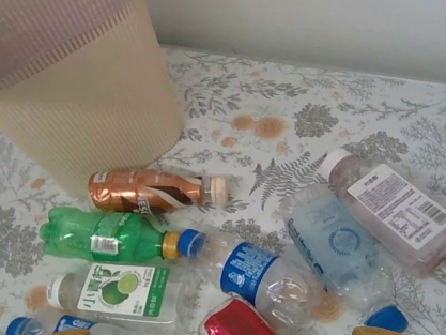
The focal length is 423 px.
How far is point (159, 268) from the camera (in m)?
0.44
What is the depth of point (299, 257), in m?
0.45
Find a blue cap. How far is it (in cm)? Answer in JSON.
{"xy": [187, 242], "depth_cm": 45.1}
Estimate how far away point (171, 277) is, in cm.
42.8
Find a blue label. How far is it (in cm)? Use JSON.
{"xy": [246, 269], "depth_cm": 39.6}
